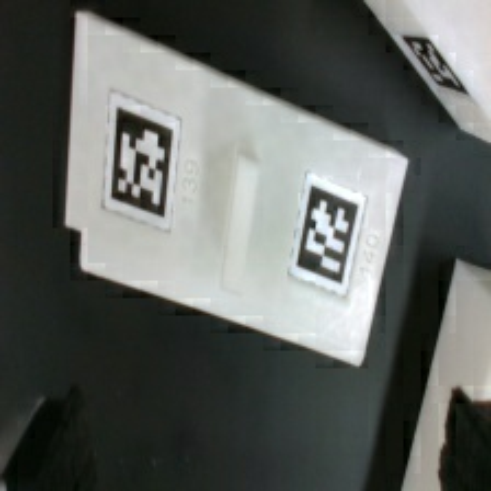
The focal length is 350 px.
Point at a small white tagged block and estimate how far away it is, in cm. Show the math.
Position in the image: (191, 185)
Edges: (72, 137), (386, 246)
Span in the image = sqrt((386 - 72)^2 + (246 - 137)^2) = 332 px
Real span ≈ 12.3 cm
Distance = focal length * real span / span in the image = 350 * 12.3 / 332 = 13.0 cm
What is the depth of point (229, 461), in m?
0.172
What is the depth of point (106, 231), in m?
0.133
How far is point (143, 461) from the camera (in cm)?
16.8
